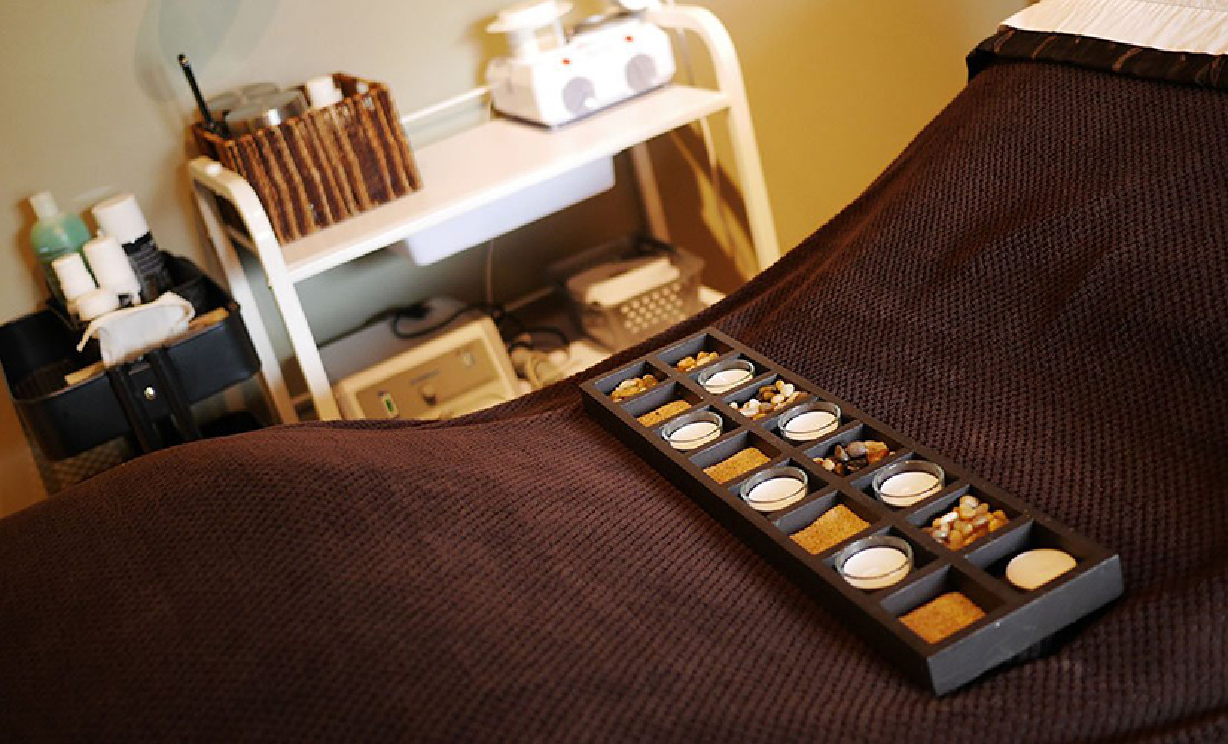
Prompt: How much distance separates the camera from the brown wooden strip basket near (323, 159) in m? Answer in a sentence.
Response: From the lens, the brown wooden strip basket near (323, 159) is about 2.27 m away.

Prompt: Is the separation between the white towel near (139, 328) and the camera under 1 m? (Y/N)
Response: N.

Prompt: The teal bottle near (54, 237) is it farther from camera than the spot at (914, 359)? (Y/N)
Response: Y.

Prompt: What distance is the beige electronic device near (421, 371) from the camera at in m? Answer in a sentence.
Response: As far as I can tell, the beige electronic device near (421, 371) is 2.47 m from the camera.

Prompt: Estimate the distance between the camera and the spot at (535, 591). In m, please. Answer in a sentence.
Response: The distance from the camera to the spot at (535, 591) is 1.57 m.

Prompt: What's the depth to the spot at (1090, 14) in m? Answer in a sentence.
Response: Looking through the camera, the spot at (1090, 14) is about 1.92 m away.

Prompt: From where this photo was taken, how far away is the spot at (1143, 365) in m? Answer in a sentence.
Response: From the lens, the spot at (1143, 365) is about 1.66 m away.

